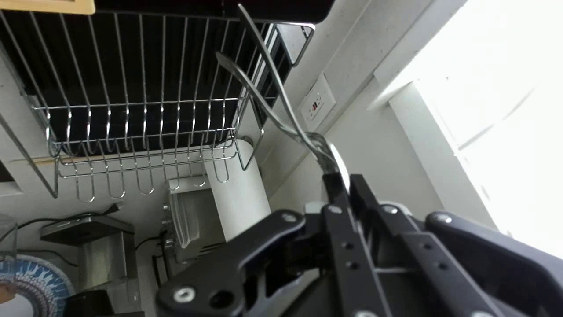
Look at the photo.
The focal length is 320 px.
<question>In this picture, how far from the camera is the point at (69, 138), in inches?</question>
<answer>about 20.4 inches</answer>
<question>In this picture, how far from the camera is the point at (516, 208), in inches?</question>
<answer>about 16.3 inches</answer>
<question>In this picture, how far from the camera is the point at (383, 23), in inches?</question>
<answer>about 21.6 inches</answer>
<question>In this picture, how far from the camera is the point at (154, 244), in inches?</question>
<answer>about 54.0 inches</answer>
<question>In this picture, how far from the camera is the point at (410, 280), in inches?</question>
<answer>about 3.6 inches</answer>
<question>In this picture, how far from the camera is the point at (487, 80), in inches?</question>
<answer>about 18.8 inches</answer>
